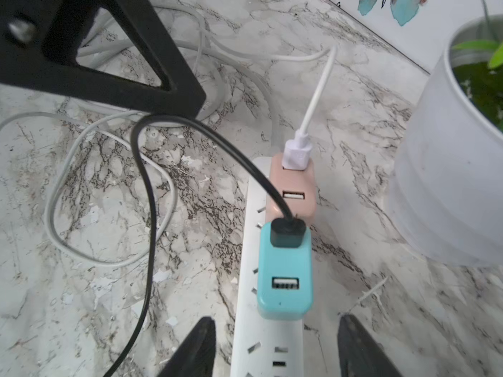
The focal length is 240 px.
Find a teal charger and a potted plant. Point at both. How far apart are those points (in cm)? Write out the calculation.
Teal charger: pixel (284, 273), depth: about 10.9 cm
Potted plant: pixel (501, 180), depth: about 10.1 cm
Difference across the image: about 9.9 cm
Depth difference = 10.9 - 10.1 = 0.8 cm
Straight-line distance = sqrt(difference across the image^2 + depth difference^2) = sqrt(9.9^2 + 0.8^2) = 9.9 cm
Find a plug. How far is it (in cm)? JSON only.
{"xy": [294, 183], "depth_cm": 13.2}
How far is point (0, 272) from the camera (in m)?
0.176
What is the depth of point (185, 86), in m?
0.101
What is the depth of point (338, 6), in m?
0.431
